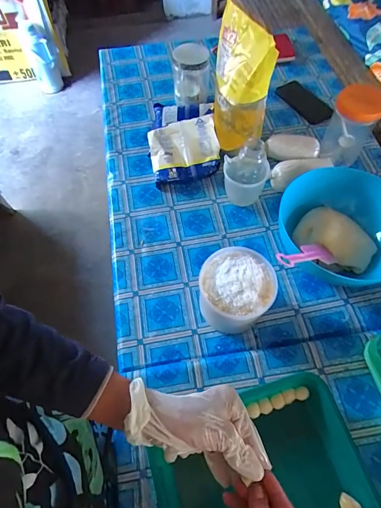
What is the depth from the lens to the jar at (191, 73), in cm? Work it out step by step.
Opposite edges: (190, 42), (193, 104)
Actual span parallel to the image plane ≈ 16.2 cm
Apparent span = sqrt((193 - 190)^2 + (104 - 42)^2) = 62 px
Focal length ≈ 320 px
Depth = focal length * actual span / apparent span = 320 * 16.2 / 62 = 83.6 cm
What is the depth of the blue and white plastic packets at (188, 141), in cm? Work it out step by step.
Opposite edges: (183, 106), (183, 183)
Actual span parallel to the image plane ≈ 18.8 cm
Apparent span = 183 - 106 = 77 px
Depth = focal length * actual span / apparent span = 320 * 18.8 / 77 = 78.1 cm
